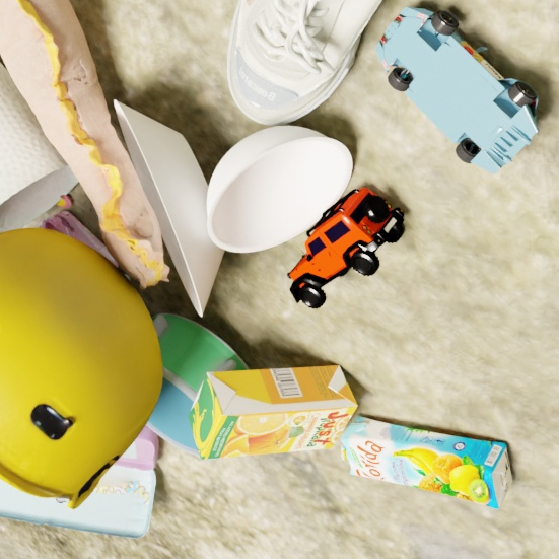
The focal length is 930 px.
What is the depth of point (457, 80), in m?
0.54
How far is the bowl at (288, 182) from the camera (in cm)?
64.3
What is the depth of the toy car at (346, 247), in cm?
65.4
